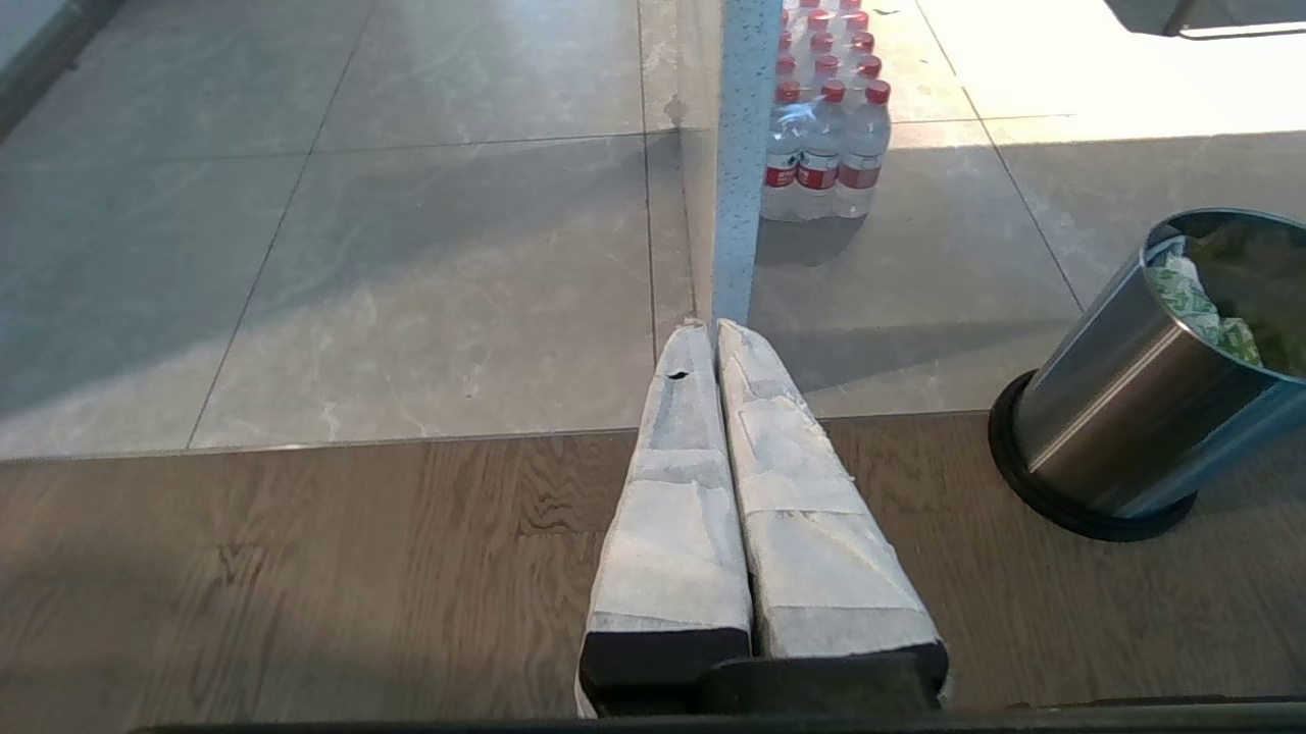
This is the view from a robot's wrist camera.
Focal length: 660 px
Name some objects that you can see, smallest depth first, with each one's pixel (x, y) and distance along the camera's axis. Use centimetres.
crumpled green wrapper: [1176, 281]; 58.2 cm
metal trash can: [1134, 415]; 61.2 cm
clear plastic water bottle: [868, 68]; 93.4 cm
clear plastic water bottle: [867, 134]; 93.4 cm
clear plastic water bottle: [786, 70]; 93.9 cm
clear plastic water bottle: [821, 135]; 94.2 cm
clear plastic water bottle: [823, 68]; 94.2 cm
clear plastic water bottle: [784, 149]; 95.7 cm
clear plastic water bottle: [861, 44]; 97.2 cm
clear plastic water bottle: [819, 44]; 98.3 cm

